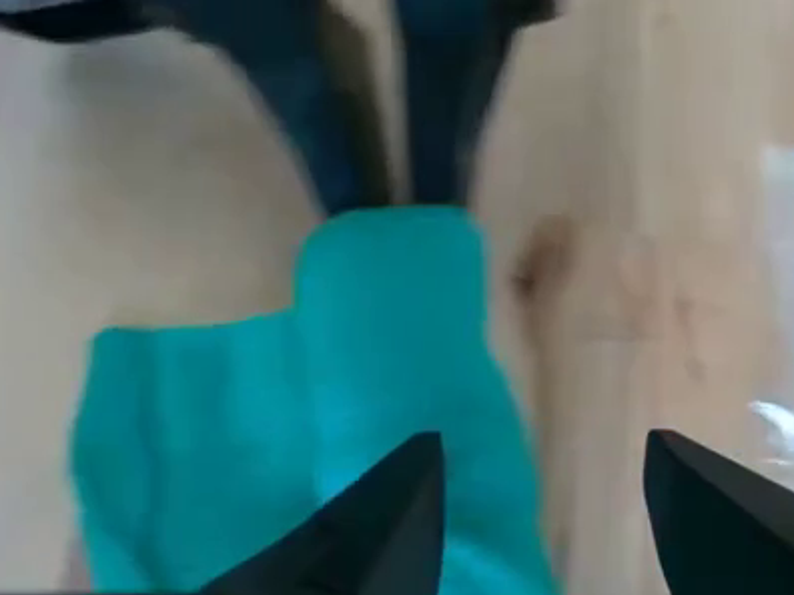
Moving straight along its axis, the tool tip reaches the level of the fabric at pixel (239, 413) after 37 mm.
Centering the tool tip on the fabric calls for a sideways translation of 66 mm to the left.
